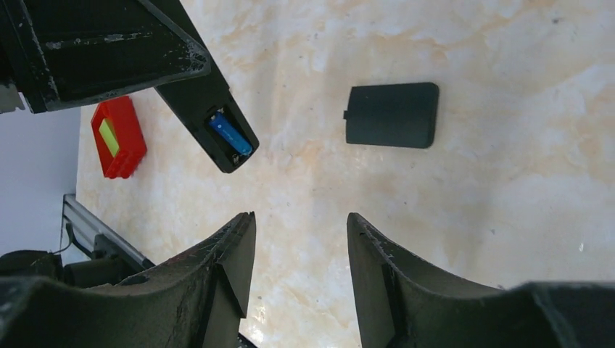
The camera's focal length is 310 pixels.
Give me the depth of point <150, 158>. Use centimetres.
40.2 cm
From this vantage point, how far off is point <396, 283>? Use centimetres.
7.2 cm
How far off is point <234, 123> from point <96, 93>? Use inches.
3.7 in
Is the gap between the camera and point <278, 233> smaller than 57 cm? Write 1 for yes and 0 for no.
1
